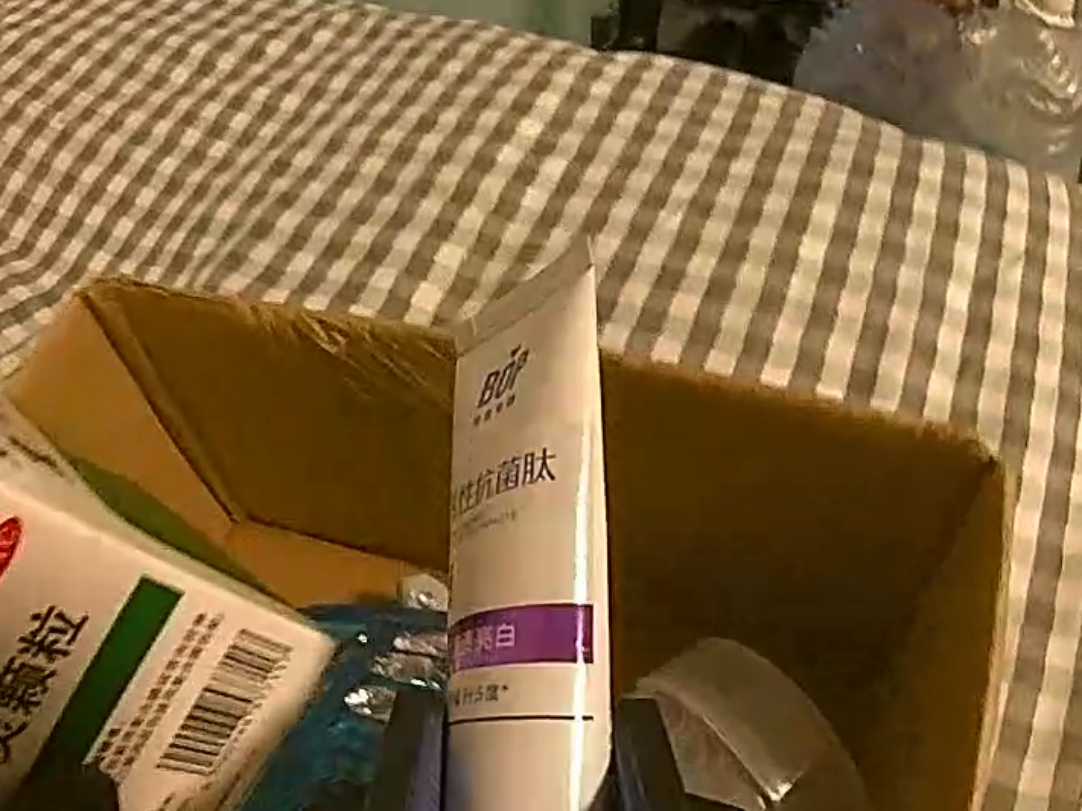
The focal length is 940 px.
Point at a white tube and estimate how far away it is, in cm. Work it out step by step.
Location: (533, 677)
Edge pixels: (446, 695), (611, 688)
Size in pixels = √((611 − 446)² + (695 − 688)²) = 165 px
Actual size ≈ 2.0 cm
Depth = focal length × actual size ÷ size in pixels = 940 × 2.0 ÷ 165 = 11.4 cm
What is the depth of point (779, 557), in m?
0.20
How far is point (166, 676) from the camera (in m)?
0.11
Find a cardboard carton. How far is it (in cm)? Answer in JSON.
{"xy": [957, 677], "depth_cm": 15.5}
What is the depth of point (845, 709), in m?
0.23
